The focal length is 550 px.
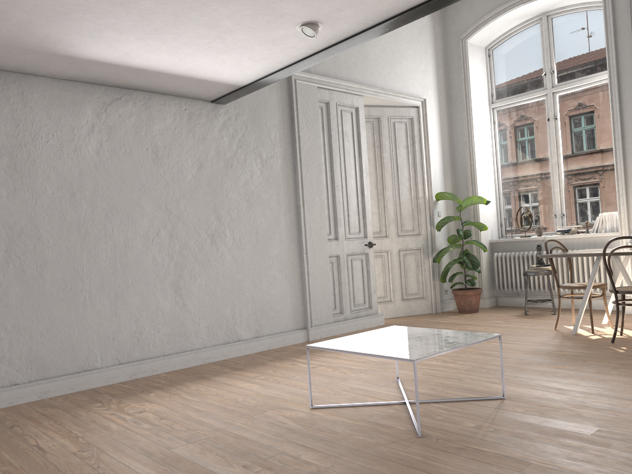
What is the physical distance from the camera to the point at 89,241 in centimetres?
442

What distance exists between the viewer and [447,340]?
3.23 metres

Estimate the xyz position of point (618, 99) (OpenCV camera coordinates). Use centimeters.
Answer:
(343, -162, 620)

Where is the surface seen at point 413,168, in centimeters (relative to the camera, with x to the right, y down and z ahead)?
(133, -100, 741)

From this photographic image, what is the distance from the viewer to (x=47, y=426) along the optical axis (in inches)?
134

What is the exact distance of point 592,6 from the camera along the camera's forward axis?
687 centimetres

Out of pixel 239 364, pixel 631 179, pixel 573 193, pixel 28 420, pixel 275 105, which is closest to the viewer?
pixel 28 420

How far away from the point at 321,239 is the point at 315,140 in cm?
112

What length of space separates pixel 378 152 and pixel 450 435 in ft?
16.3

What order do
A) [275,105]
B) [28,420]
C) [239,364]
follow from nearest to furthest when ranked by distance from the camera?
[28,420] → [239,364] → [275,105]

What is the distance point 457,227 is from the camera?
7888mm

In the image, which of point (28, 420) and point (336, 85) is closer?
point (28, 420)

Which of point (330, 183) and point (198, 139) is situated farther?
point (330, 183)

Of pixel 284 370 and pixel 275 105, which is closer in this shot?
pixel 284 370

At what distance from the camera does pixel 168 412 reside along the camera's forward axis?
353 cm

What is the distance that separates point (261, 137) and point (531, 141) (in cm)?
403

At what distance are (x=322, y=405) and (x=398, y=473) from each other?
3.56ft

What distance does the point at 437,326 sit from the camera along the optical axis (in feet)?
20.7

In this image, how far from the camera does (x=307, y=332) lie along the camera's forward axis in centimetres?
587

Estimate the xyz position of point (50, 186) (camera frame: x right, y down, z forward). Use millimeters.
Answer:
(-2061, -431, 4245)

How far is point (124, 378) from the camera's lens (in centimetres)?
452

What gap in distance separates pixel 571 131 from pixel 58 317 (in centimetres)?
640

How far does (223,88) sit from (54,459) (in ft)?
10.7
